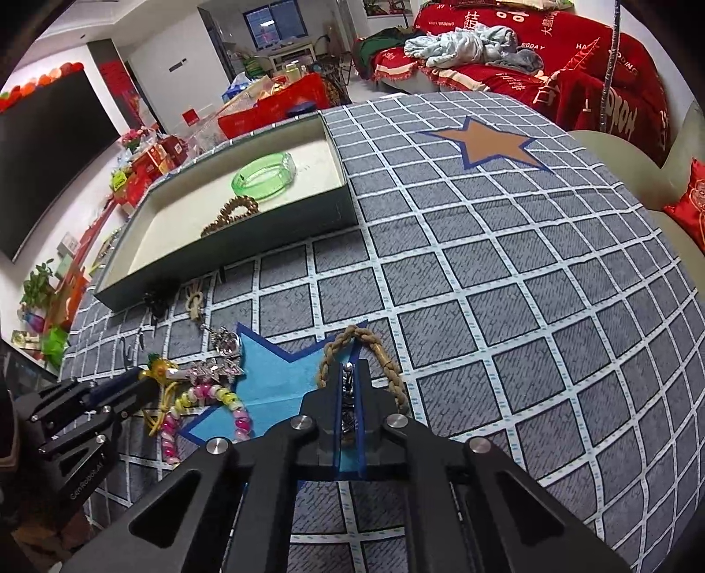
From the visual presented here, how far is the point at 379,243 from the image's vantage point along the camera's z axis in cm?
18.7

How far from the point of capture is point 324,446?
6.8 centimetres

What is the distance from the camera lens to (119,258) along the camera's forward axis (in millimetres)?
251

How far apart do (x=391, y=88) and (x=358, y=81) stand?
0.800m

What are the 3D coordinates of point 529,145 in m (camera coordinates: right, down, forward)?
(0.222, -0.187, 0.229)

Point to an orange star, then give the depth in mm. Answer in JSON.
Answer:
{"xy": [494, 146], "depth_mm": 236}

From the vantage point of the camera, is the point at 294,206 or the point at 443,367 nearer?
the point at 443,367

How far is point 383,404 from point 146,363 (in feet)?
0.656

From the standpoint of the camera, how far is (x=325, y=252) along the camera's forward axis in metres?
0.193

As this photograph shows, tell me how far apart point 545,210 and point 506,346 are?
135 mm

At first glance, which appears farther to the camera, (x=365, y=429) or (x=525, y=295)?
(x=525, y=295)

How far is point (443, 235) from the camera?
17.9cm

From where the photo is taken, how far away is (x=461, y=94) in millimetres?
344

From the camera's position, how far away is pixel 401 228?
191 mm

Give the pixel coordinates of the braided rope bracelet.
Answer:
[388,366]

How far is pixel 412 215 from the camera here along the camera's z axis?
19.6 centimetres

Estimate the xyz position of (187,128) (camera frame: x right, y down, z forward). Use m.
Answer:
(-0.563, -0.617, 0.697)

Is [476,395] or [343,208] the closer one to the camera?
[476,395]

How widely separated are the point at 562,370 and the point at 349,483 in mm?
129

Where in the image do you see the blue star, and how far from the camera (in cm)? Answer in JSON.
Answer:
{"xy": [273, 379], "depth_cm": 14.9}
